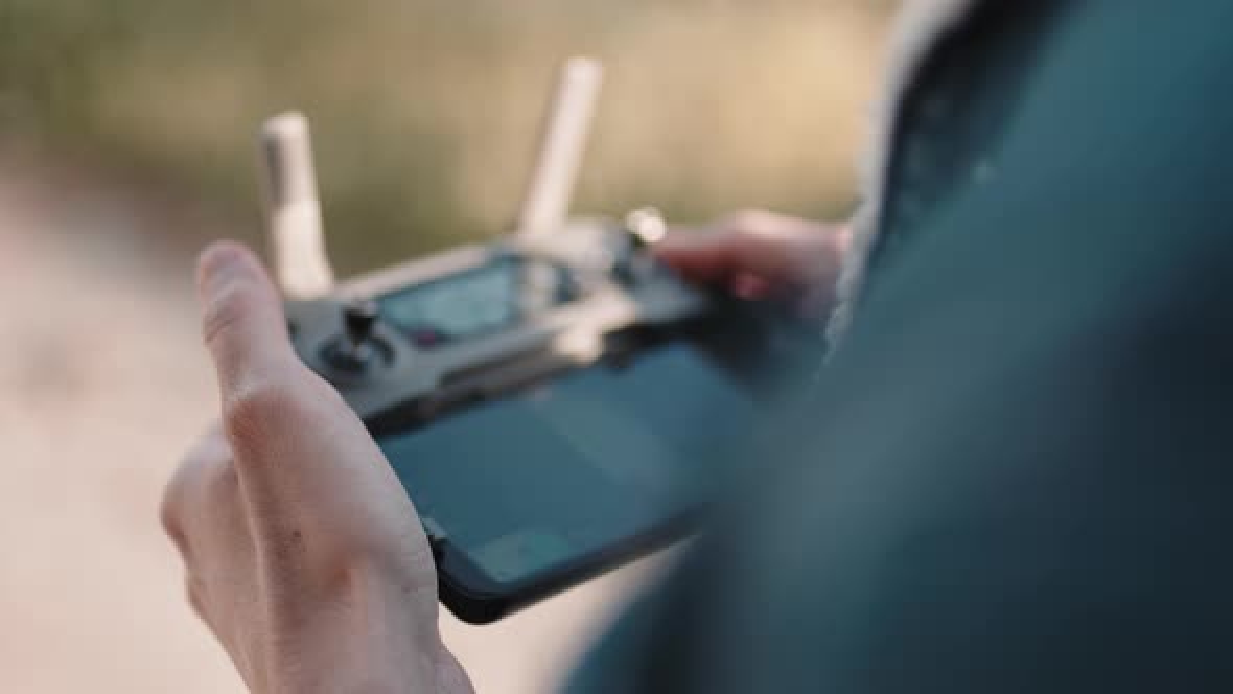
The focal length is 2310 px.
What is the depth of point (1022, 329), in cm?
47.0
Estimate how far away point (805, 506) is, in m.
0.499
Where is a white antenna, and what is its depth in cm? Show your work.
Pixel: (295, 210)
Endpoints: (283, 116), (306, 297)
Size in pixels = √((306 − 283)² + (297 − 116)²) = 182 px
Real size ≈ 6.2 cm
Distance from the camera = focal length × real size ÷ size in pixels = 2310 × 6.2 ÷ 182 = 78.7 cm
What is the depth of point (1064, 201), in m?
0.479
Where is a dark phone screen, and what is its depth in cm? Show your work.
Pixel: (575, 460)
Endpoints: (416, 506), (751, 402)
Size in pixels = √((751 − 416)² + (506 − 402)²) = 351 px
Real size ≈ 11.1 cm
Distance from the camera = focal length × real size ÷ size in pixels = 2310 × 11.1 ÷ 351 = 73.1 cm
